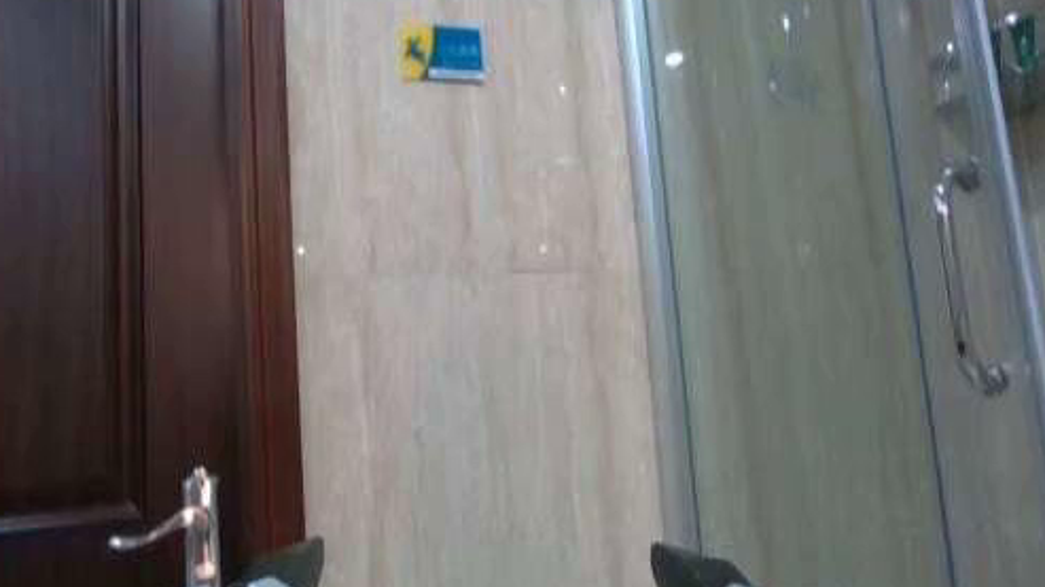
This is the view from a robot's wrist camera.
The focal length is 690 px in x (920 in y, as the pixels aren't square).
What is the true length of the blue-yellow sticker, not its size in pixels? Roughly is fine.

Around 5 in

